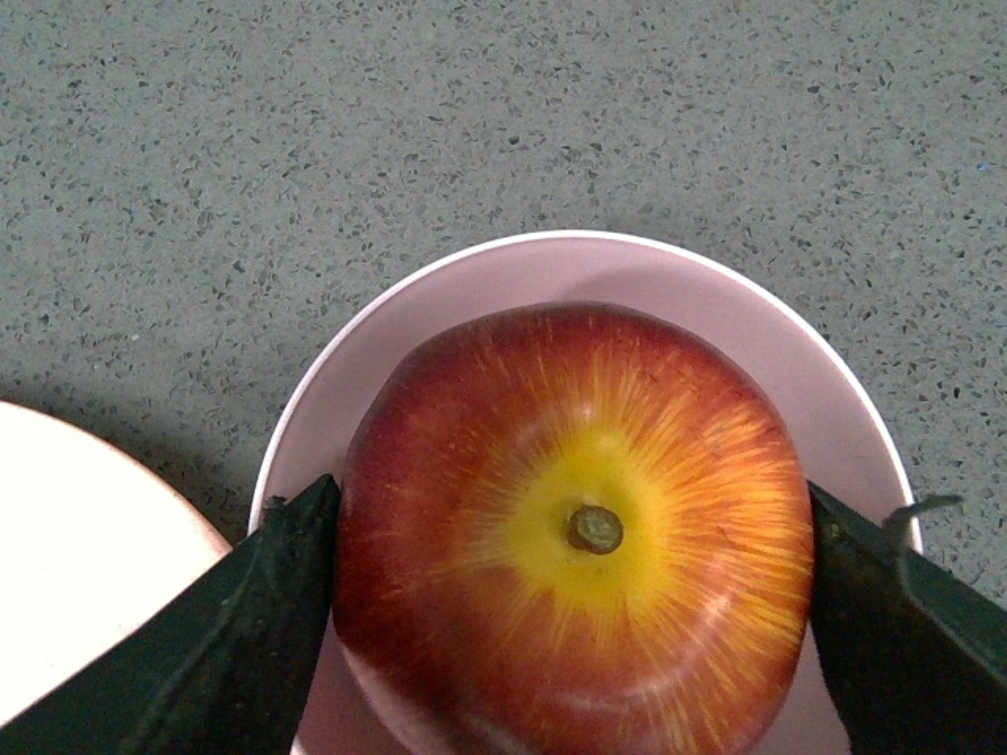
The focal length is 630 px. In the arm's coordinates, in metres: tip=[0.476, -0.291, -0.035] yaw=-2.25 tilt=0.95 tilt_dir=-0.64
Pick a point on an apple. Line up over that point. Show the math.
Apple: pixel (575, 565)
Where the gripper would land: (566, 501)
Error right in the picture ≈ 0.000 m
Error up in the picture ≈ -0.013 m
Picture right, in the arm's axes = (cos(yaw), sin(yaw)) = (cos(-2.25), sin(-2.25)) = (-0.628, -0.778)
Picture up, in the arm's axes = (-sin(yaw), cos(yaw)) = (0.778, -0.628)
Move = error right * picture right + error up * picture up = 0.000 * (-0.628, -0.778) + (-0.013) * (0.778, -0.628) = (-0.010, 0.008) m
New position = tip + move = (0.476, -0.291) + (-0.010, 0.008) = (0.466, -0.283) m
Distance to move = sqrt((-0.010)^2 + 0.008^2) = 0.013 m
Lined up to begin with (within 0.02 m)? 0.013 < 0.02, so yes
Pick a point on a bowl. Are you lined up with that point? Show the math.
Bowl: pixel (844, 444)
Where the gripper would land: (566, 501)
Error right in the picture ≈ 0.052 m
Error up in the picture ≈ 0.014 m
Picture right, in the arm's axes = (cos(yaw), sin(yaw)) = (cos(-2.25), sin(-2.25)) = (-0.628, -0.778)
Picture up, in the arm's axes = (-sin(yaw), cos(yaw)) = (0.778, -0.628)
Move = error right * picture right + error up * picture up = 0.052 * (-0.628, -0.778) + 0.014 * (0.778, -0.628) = (-0.022, -0.049) m
New position = tip + move = (0.476, -0.291) + (-0.022, -0.049) = (0.454, -0.340) m
Distance to move = sqrt((-0.022)^2 + (-0.049)^2) = 0.054 m
Lined up (within 0.02 m)? 0.054 >= 0.02, so no
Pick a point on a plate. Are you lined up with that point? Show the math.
Plate: pixel (103, 543)
Where the gripper would land: (566, 501)
Error right in the picture ≈ -0.099 m
Error up in the picture ≈ -0.002 m
Picture right, in the arm's axes = (cos(yaw), sin(yaw)) = (cos(-2.25), sin(-2.25)) = (-0.628, -0.778)
Picture up, in the arm's axes = (-sin(yaw), cos(yaw)) = (0.778, -0.628)
Move = error right * picture right + error up * picture up = -0.099 * (-0.628, -0.778) + (-0.002) * (0.778, -0.628) = (0.061, 0.078) m
New position = tip + move = (0.476, -0.291) + (0.061, 0.078) = (0.537, -0.213) m
Distance to move = sqrt(0.061^2 + 0.078^2) = 0.099 m
Lined up (within 0.02 m)? 0.099 >= 0.02, so no
